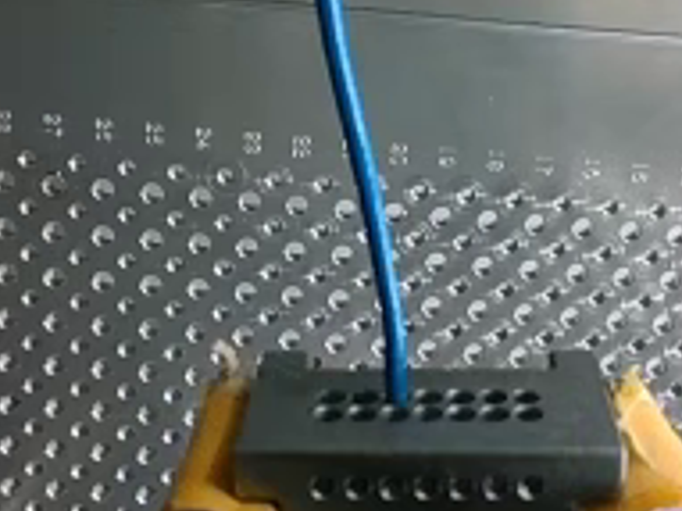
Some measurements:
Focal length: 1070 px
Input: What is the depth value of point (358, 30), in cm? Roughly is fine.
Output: The camera is 42 cm from point (358, 30).
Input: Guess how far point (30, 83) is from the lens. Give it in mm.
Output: It's roughly 439 mm from the lens.
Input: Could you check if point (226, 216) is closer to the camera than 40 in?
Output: yep
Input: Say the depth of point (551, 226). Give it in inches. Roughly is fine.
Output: Looks like 17 in.
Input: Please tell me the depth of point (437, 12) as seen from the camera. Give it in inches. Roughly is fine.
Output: It's roughly 17 in from the lens.
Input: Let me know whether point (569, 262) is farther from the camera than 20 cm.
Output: yep
